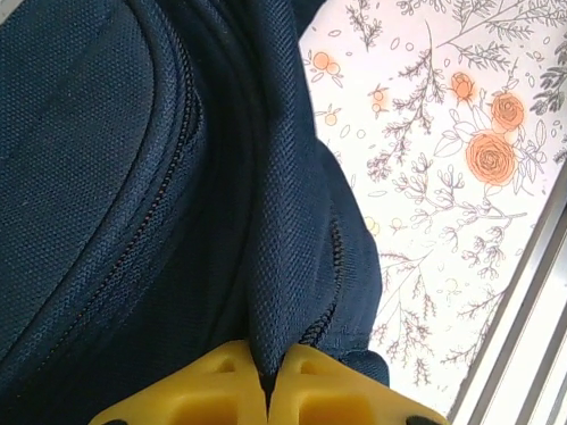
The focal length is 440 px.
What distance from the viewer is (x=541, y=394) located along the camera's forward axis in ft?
0.989

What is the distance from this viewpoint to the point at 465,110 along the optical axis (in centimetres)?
32.4

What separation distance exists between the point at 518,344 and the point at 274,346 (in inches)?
11.04

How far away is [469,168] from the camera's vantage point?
317 mm

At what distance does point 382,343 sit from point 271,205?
0.224 m

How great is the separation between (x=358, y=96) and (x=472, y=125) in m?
0.087

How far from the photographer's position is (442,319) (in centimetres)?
29.4

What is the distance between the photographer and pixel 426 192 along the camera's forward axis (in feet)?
1.006

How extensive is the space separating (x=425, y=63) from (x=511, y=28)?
8.4 cm

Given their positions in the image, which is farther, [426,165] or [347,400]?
[426,165]

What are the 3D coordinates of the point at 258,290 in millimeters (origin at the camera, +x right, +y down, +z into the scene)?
(-5, 15, 83)

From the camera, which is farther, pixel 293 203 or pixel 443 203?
pixel 443 203

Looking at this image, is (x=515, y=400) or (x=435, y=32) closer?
(x=515, y=400)

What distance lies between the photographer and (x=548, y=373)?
12.03 inches

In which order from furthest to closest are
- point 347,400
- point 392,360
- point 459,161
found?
1. point 459,161
2. point 392,360
3. point 347,400

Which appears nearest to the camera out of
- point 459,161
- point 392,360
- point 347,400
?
point 347,400

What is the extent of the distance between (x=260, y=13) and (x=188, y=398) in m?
0.075

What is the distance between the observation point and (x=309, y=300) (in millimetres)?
93

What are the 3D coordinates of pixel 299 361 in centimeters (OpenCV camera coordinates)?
(0.3, 2.8, 8.2)

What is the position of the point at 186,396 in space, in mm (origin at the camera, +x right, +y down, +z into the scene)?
(-16, 30, 71)

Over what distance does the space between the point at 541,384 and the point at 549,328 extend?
0.122 ft

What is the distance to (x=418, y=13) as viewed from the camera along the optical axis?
32.9 cm

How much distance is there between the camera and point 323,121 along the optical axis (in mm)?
298
